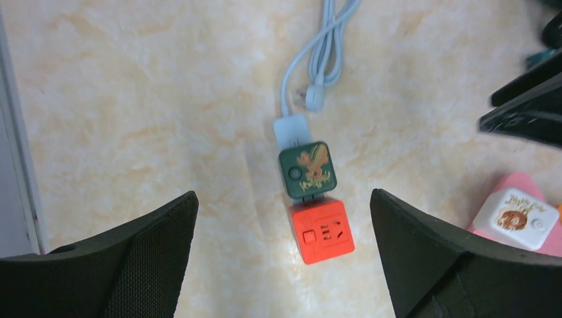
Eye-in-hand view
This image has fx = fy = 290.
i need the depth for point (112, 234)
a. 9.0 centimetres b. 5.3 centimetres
a.
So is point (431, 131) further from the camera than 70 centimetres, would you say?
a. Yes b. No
b.
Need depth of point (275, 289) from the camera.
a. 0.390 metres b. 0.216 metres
a.
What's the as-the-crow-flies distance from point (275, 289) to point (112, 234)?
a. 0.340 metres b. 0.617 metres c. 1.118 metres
a.
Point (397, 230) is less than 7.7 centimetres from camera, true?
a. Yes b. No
b.
